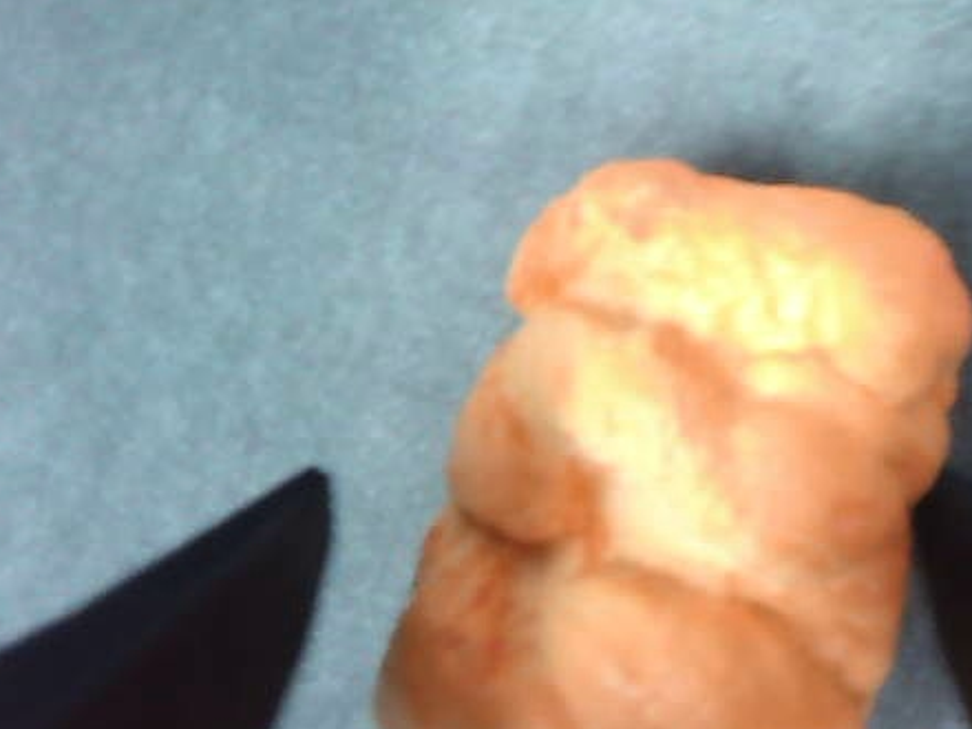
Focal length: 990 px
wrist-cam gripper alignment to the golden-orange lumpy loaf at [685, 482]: Right by 0.006 m; up by 0.015 m.
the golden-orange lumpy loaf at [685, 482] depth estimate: 0.100 m.
